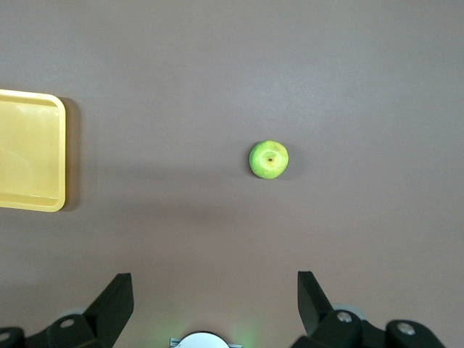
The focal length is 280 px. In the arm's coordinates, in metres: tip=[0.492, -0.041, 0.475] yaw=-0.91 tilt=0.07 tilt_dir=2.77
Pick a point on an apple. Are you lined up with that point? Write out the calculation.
Apple: at (268, 155)
Going straight down, the gripper lands at: (239, 169)
Offset right in the picture ≈ 0.060 m
Offset up in the picture ≈ 0.035 m
Picture right, in the arm's axes = (cos(yaw), sin(yaw)) = (cos(-0.91), sin(-0.91)) = (0.614, -0.790)
Picture up, in the arm's axes = (-sin(yaw), cos(yaw)) = (0.790, 0.614)
Move = offset right * picture right + offset up * picture up = 0.060 * (0.614, -0.790) + 0.035 * (0.790, 0.614) = (0.064, -0.026) m
Target = tip + move = (0.492, -0.041) + (0.064, -0.026) = (0.556, -0.067) m
Length of the move = sqrt(0.064^2 + (-0.026)^2) = 0.069 m
Lined up (within 0.02 m)? 0.069 >= 0.02, so no
